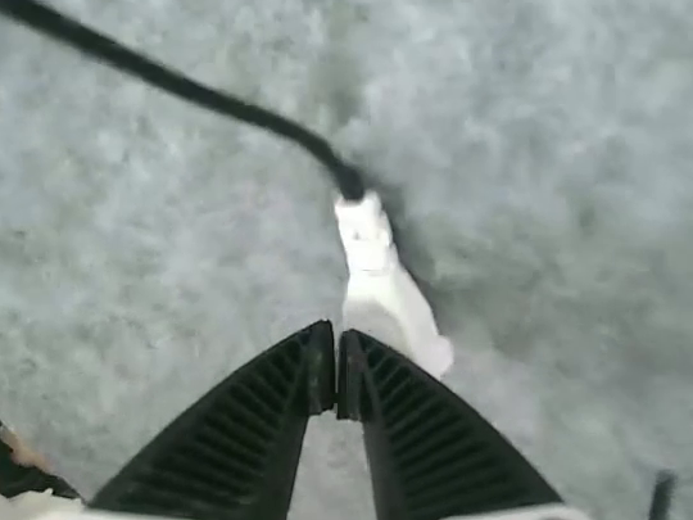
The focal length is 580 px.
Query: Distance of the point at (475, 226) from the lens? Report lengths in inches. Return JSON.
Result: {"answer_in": 4.2}
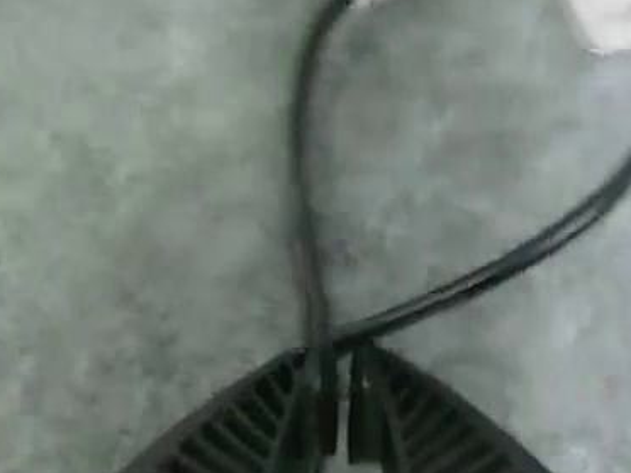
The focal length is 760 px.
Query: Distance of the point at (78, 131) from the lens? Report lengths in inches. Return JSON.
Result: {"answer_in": 5.5}
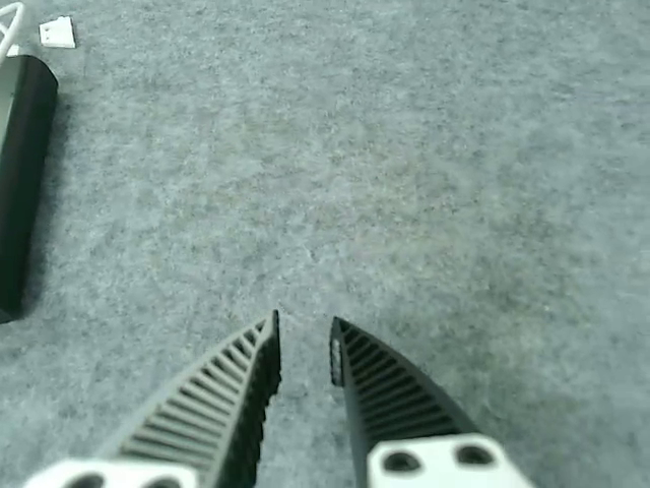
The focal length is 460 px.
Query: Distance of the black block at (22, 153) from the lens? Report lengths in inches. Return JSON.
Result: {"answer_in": 8.6}
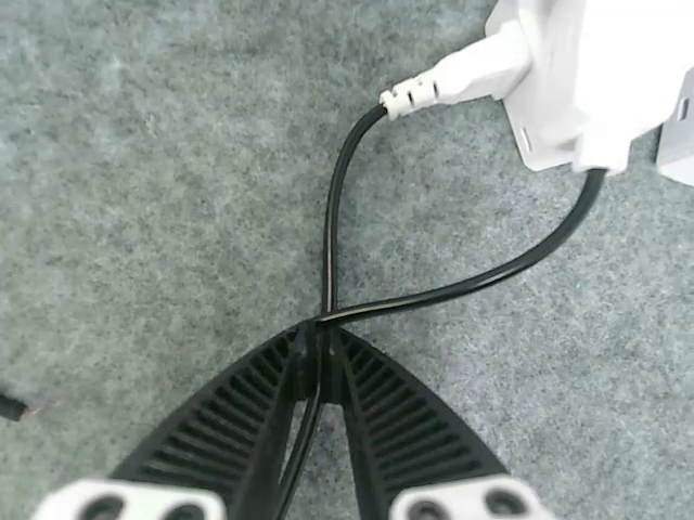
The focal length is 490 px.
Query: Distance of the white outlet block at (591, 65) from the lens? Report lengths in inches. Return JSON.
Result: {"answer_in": 4.0}
